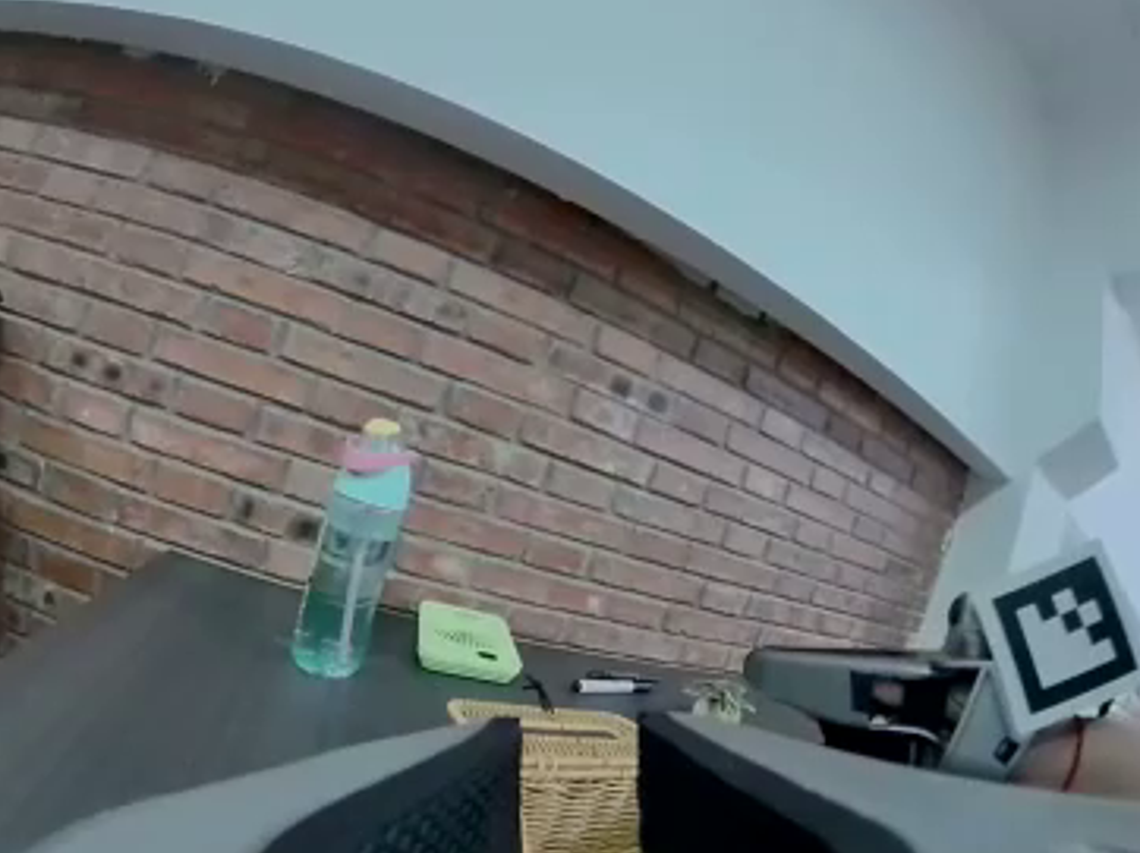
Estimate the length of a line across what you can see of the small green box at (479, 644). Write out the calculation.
True size ~ 12.8 cm
Opposite edges: (421, 635), (518, 651)
Size in pixels = sqrt((518 - 421)**2 + (651 - 635)**2) = 98 px
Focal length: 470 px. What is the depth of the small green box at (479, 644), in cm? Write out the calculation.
Depth = focal length * true size / size in pixels = 470 * 12.8 / 98 = 61.4 cm
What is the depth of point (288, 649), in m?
0.46
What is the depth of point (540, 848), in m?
0.30
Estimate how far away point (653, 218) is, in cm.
63.2
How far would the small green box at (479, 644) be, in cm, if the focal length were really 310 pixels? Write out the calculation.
Depth = focal length * true size / size in pixels = 310 * 12.8 / 98 = 40.5 cm
